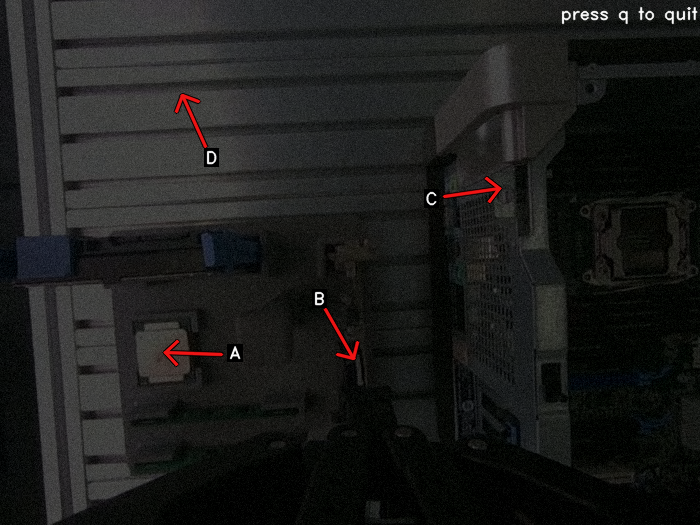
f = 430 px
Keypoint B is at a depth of 12 inches.
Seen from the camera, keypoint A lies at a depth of 14 inches.
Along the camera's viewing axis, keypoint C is 9 inches out.
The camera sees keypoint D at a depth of 15 inches.
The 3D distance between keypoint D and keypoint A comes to 9 inches.
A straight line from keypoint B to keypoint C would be 6 inches long.
